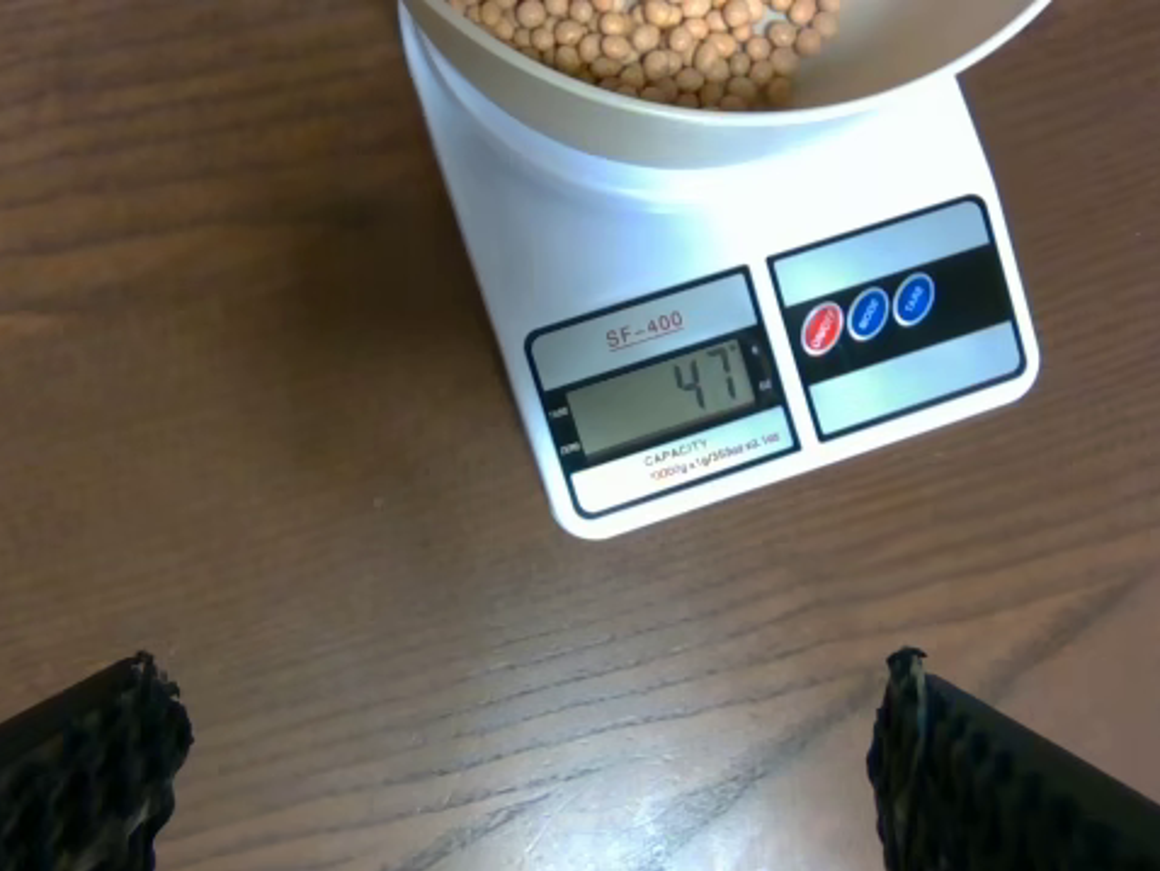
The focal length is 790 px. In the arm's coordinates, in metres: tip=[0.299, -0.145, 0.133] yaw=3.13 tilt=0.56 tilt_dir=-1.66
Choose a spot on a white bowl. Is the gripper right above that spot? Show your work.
White bowl: at (700, 137)
Going straight down, the gripper lands at: (507, 600)
Offset right in the image ≈ 0.034 m
Offset up in the image ≈ 0.097 m
Image right, in the arm's axes = (cos(yaw), sin(yaw)) = (cos(3.13), sin(3.13)) = (-1.000, 0.012)
Image up, in the arm's axes = (-sin(yaw), cos(yaw)) = (-0.012, -1.000)
Move = offset right × image right + offset up × image up = 0.034 × (-1.000, 0.012) + 0.097 × (-0.012, -1.000) = (-0.035, -0.097) m
Target = tip + move = (0.299, -0.145) + (-0.035, -0.097) = (0.264, -0.242) m
Length of the move = √((-0.035)² + (-0.097)²) = 0.103 m
Lined up (within 0.02 m)? 0.103 ≥ 0.02, so no
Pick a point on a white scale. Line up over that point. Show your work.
White scale: at (763, 316)
Going straight down, the gripper lands at: (507, 600)
Offset right in the image ≈ 0.071 m
Offset up in the image ≈ 0.082 m
Image right, in the arm's axes = (cos(yaw), sin(yaw)) = (cos(3.13), sin(3.13)) = (-1.000, 0.012)
Image up, in the arm's axes = (-sin(yaw), cos(yaw)) = (-0.012, -1.000)
Move = offset right × image right + offset up × image up = 0.071 × (-1.000, 0.012) + 0.082 × (-0.012, -1.000) = (-0.072, -0.081) m
Target = tip + move = (0.299, -0.145) + (-0.072, -0.081) = (0.227, -0.226) m
Length of the move = √((-0.072)² + (-0.081)²) = 0.108 m
Lined up already (within 0.02 m)? 0.108 ≥ 0.02, so no
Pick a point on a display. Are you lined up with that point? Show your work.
Display: at (687, 389)
Going straight down, the gripper lands at: (507, 600)
Offset right in the image ≈ 0.049 m
Offset up in the image ≈ 0.062 m
Image right, in the arm's axes = (cos(yaw), sin(yaw)) = (cos(3.13), sin(3.13)) = (-1.000, 0.012)
Image up, in the arm's axes = (-sin(yaw), cos(yaw)) = (-0.012, -1.000)
Move = offset right × image right + offset up × image up = 0.049 × (-1.000, 0.012) + 0.062 × (-0.012, -1.000) = (-0.050, -0.061) m
Target = tip + move = (0.299, -0.145) + (-0.050, -0.061) = (0.249, -0.206) m
Length of the move = √((-0.050)² + (-0.061)²) = 0.079 m
Lined up (within 0.02 m)? 0.079 ≥ 0.02, so no
